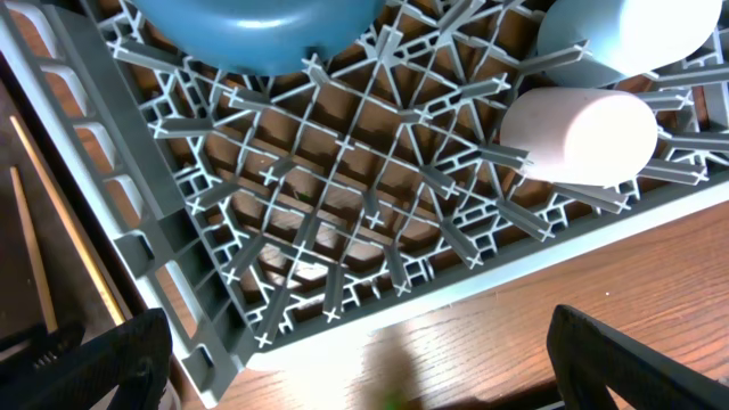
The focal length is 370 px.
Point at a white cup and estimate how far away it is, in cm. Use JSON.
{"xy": [586, 130], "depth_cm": 22.0}
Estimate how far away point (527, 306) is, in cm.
36.5
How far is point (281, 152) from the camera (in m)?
0.321
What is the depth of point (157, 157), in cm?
30.2
